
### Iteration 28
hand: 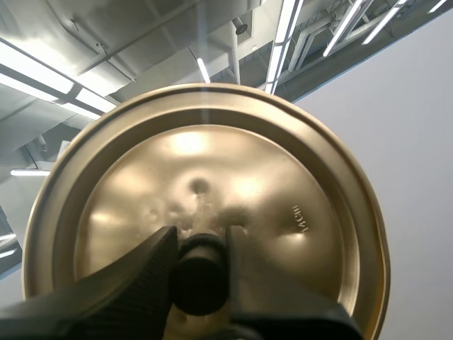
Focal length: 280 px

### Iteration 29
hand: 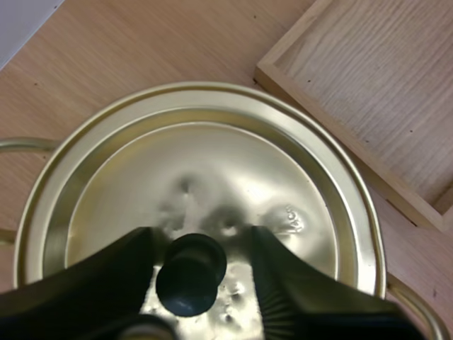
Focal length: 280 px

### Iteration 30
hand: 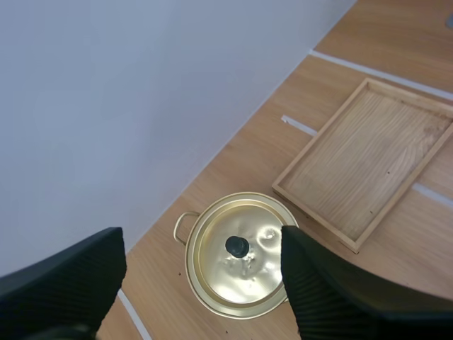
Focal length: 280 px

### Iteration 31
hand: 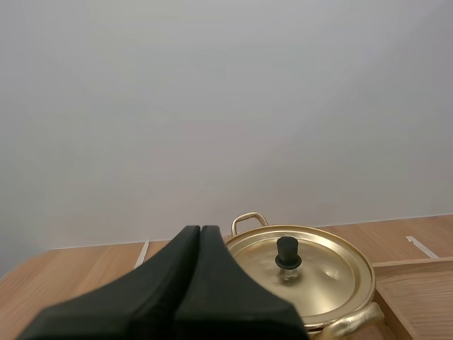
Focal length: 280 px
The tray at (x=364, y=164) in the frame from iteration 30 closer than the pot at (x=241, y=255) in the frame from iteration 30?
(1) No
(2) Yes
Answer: 1
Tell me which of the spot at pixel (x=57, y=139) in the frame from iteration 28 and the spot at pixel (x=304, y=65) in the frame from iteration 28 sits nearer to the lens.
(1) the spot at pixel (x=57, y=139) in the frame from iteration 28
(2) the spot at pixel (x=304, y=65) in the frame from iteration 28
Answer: 1
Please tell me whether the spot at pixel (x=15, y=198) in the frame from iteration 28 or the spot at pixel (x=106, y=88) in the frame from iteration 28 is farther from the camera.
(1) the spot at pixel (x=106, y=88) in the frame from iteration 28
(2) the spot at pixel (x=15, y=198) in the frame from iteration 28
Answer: 2
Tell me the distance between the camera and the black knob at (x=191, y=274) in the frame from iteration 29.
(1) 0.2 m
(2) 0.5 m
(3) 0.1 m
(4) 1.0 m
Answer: 3
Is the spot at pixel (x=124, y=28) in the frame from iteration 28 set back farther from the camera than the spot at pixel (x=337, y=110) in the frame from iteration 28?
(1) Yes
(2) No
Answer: 1
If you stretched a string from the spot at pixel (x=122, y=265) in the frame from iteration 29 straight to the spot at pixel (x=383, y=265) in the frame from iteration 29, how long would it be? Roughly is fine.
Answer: 0.1 m.
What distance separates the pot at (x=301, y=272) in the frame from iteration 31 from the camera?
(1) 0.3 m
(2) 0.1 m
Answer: 1
